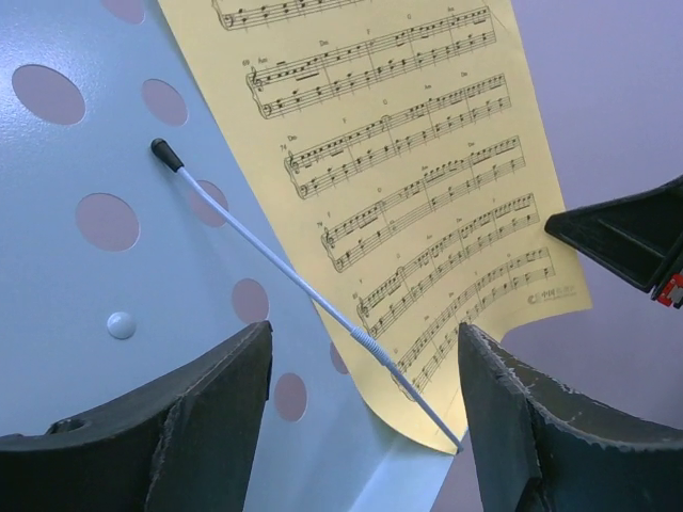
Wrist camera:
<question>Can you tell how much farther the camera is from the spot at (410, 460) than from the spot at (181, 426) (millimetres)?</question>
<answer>~137 mm</answer>
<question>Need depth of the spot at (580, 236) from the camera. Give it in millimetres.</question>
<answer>~297 mm</answer>
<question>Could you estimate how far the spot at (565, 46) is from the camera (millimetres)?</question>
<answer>~436 mm</answer>
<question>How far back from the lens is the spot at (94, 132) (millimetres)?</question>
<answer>~161 mm</answer>
